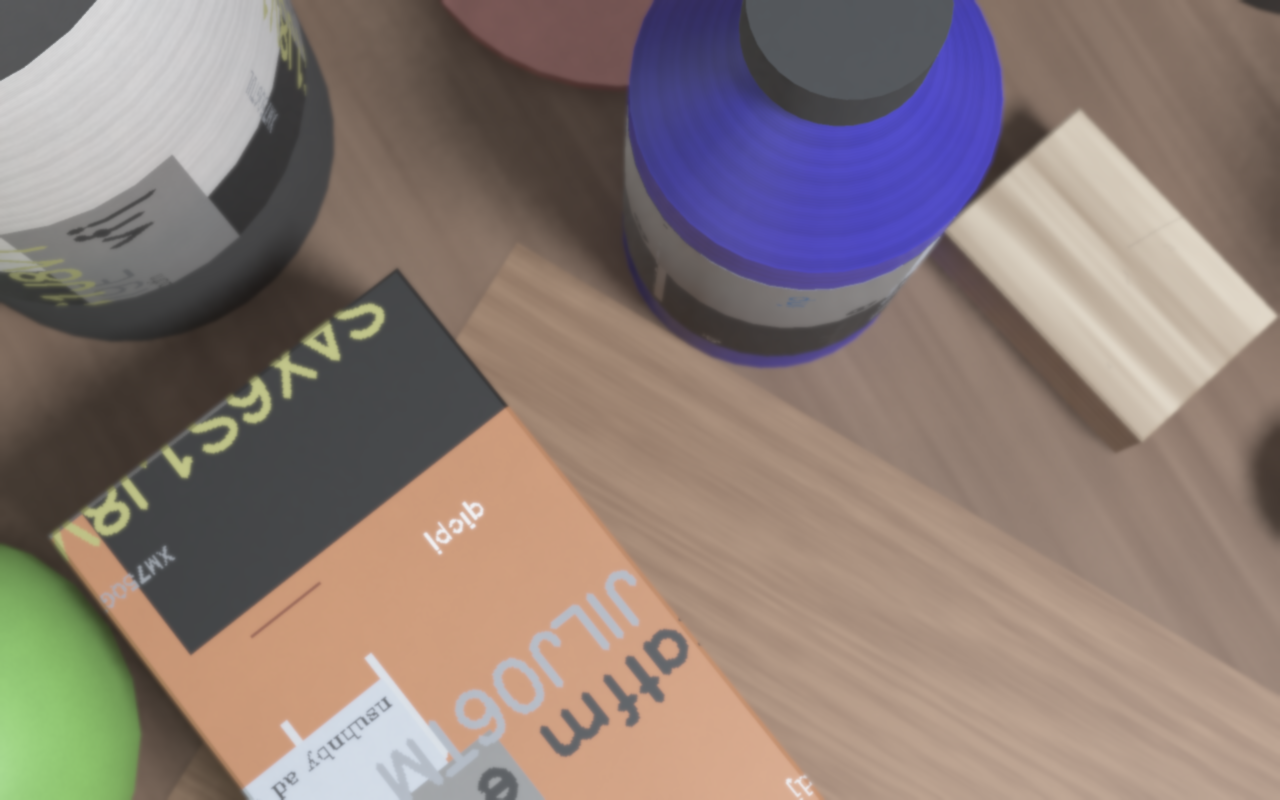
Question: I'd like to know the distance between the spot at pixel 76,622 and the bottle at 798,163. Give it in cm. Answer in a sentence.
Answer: I get 15.8 cm.

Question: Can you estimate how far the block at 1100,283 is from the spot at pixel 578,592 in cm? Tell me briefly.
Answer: ~13.2 cm

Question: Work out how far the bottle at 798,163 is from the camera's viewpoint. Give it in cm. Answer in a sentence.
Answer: It's 28.6 cm away.

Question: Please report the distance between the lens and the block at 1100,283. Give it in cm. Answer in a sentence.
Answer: It's about 37.9 cm away.

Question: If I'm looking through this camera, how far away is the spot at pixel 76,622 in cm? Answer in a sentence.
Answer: The depth is 33.8 cm.

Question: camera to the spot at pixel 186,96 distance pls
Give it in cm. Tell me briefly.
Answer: Somewhere near 29.0 cm.

